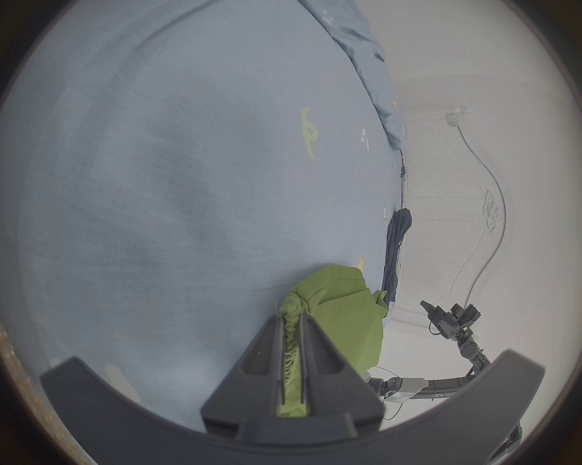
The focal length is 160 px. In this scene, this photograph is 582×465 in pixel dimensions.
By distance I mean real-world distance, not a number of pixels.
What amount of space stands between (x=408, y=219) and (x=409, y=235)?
31.7cm

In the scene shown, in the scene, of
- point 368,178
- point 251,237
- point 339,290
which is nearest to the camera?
point 251,237

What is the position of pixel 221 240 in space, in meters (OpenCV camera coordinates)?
(-0.037, 0.004, 0.080)

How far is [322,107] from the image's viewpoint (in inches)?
5.81

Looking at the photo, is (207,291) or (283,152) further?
(283,152)

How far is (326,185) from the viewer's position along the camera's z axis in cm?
15.7

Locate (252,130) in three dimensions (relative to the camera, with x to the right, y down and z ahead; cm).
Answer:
(-2.4, -6.5, 8.8)

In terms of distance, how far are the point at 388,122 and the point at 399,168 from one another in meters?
0.406

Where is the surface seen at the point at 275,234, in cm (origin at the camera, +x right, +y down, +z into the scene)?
(-1.0, 0.1, 11.0)

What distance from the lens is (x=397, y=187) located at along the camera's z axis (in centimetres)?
65.8

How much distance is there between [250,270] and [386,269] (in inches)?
21.45

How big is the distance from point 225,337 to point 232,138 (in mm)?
119

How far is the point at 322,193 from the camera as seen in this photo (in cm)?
15.2

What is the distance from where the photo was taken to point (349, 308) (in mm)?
143

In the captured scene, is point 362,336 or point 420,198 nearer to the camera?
point 362,336

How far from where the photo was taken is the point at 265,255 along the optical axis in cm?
10.4

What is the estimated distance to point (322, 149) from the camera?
0.489 feet

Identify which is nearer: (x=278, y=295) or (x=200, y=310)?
(x=200, y=310)

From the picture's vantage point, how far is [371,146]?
30.2cm

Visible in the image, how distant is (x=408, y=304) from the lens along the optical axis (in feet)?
2.383

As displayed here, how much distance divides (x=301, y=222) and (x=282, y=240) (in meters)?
0.026

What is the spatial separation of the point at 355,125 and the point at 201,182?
270 millimetres

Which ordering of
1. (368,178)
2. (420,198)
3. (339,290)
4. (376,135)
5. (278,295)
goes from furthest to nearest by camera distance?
(420,198) > (376,135) > (368,178) > (339,290) > (278,295)
